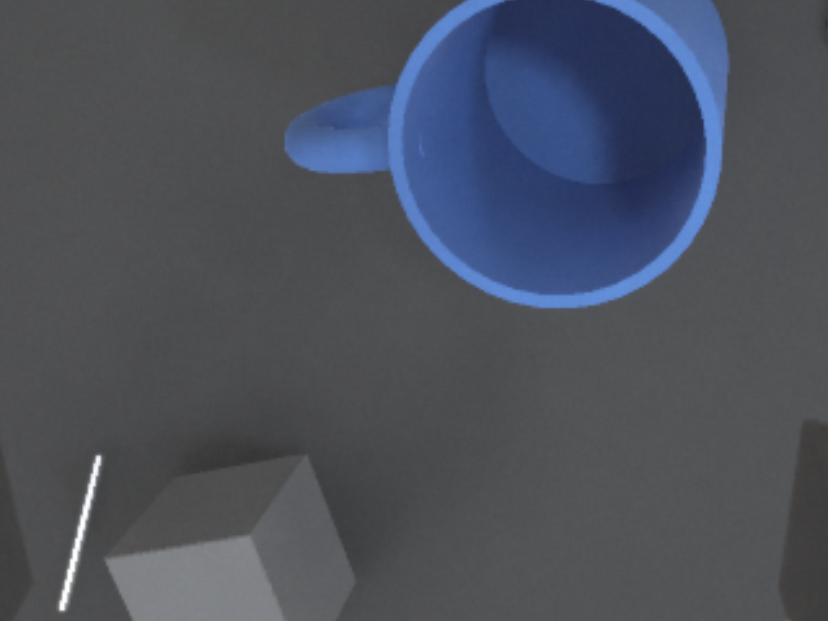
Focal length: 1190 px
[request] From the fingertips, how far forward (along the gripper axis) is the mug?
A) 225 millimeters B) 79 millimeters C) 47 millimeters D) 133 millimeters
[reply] A)
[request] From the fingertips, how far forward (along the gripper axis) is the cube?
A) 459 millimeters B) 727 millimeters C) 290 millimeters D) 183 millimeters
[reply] D)
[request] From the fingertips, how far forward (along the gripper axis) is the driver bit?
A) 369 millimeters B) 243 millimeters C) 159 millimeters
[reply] B)
